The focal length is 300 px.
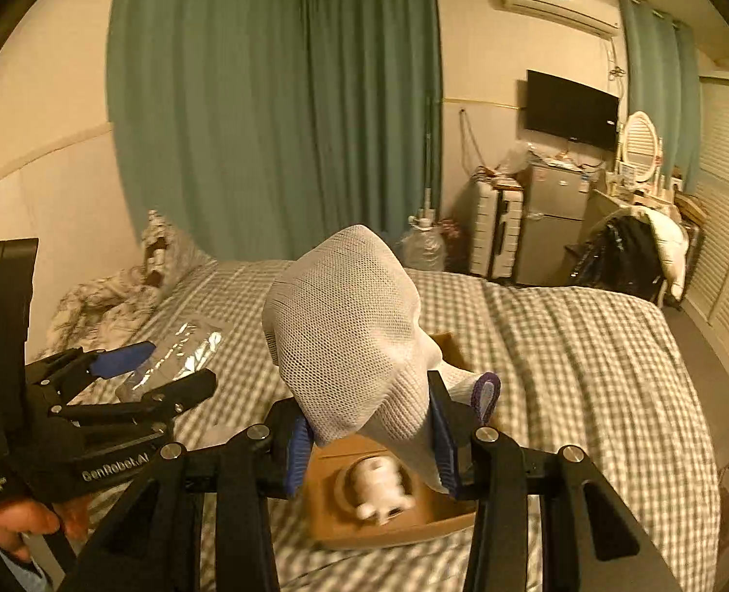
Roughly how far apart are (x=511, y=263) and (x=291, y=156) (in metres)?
1.531

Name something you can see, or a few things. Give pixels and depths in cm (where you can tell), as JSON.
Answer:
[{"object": "floral duvet", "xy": [111, 298]}, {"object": "water jug", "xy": [422, 245]}, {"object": "suitcase", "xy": [494, 230], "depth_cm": 162.3}, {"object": "open cardboard box", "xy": [397, 522], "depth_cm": 25.3}, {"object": "grey checked bedcover", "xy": [567, 362], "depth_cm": 40.0}, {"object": "small fridge", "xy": [553, 221], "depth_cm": 150.6}]

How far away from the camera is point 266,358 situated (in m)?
0.475

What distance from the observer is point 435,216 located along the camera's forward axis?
2121 mm

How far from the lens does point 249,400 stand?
0.412m

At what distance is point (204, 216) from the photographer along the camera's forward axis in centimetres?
109.6

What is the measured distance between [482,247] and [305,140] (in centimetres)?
140.0

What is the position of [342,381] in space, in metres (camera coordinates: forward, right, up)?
(0.089, -0.007, -0.026)

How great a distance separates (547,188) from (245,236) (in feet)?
5.521

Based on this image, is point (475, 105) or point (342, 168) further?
point (342, 168)

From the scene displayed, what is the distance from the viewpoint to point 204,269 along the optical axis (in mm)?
760

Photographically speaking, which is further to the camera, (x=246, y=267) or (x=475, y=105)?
(x=475, y=105)

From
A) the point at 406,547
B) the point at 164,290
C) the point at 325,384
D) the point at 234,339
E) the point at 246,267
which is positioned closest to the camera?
the point at 325,384

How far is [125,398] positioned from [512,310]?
0.582 m

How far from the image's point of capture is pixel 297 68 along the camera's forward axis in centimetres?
155.1

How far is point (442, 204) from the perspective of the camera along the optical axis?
81.11 inches

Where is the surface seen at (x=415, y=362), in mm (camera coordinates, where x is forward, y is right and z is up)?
(102, 18, -23)

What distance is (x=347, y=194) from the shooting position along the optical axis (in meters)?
2.208
